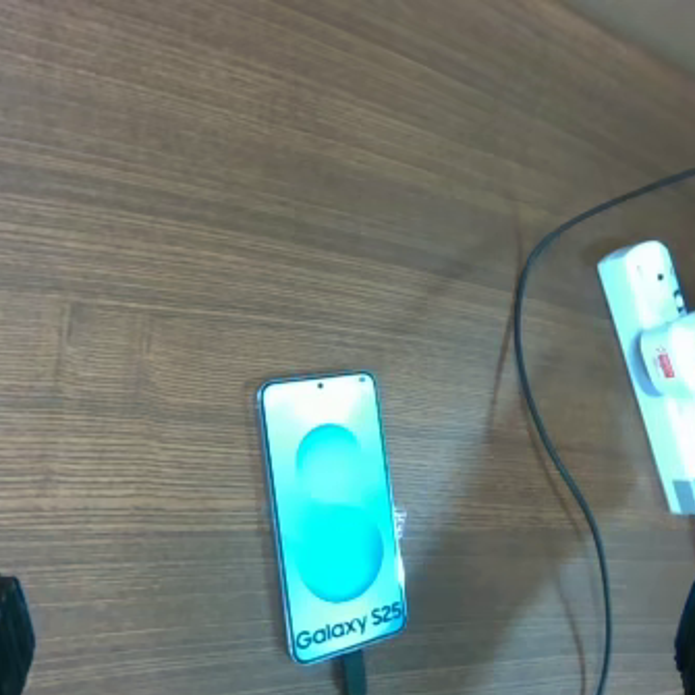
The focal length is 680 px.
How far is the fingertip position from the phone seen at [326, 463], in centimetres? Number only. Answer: 26.7
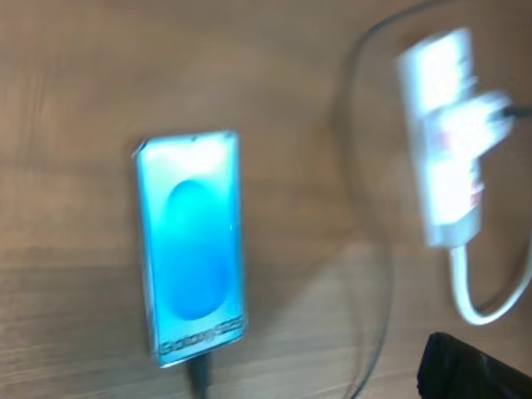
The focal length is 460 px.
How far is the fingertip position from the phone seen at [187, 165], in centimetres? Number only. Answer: 20.1
